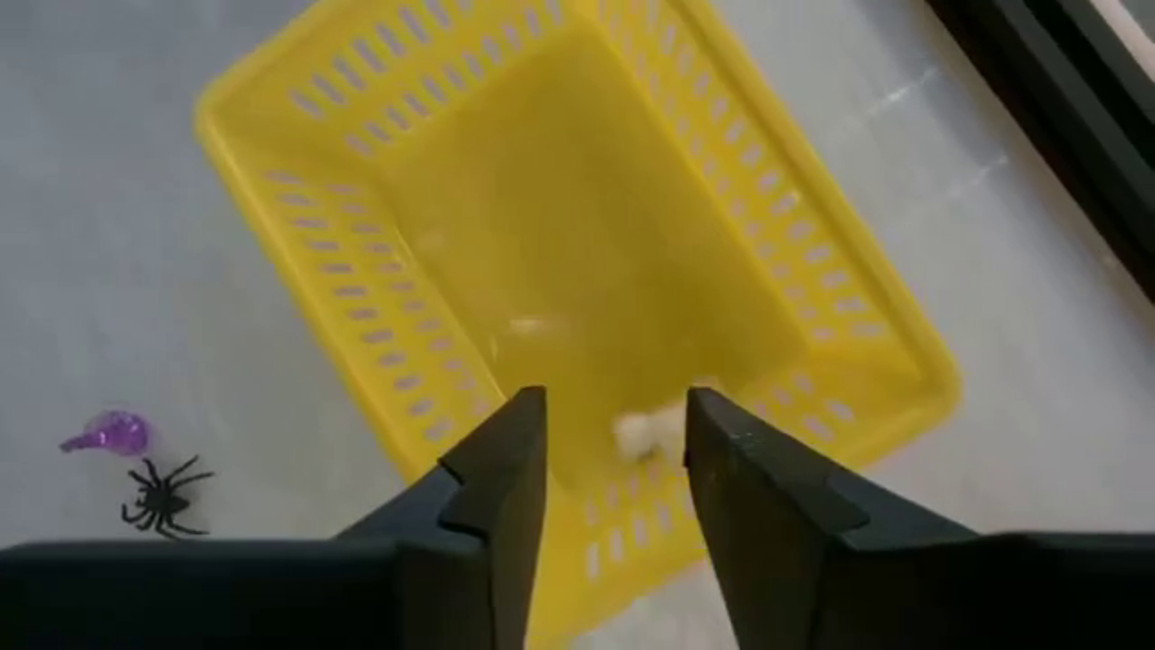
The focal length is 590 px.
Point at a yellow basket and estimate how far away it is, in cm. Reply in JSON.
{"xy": [596, 255], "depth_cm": 18.3}
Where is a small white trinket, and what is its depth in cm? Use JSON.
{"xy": [645, 430], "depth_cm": 17.3}
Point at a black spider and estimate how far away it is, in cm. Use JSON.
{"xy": [165, 497], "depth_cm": 20.4}
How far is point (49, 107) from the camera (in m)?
0.211
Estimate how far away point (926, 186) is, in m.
0.176
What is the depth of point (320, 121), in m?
0.156
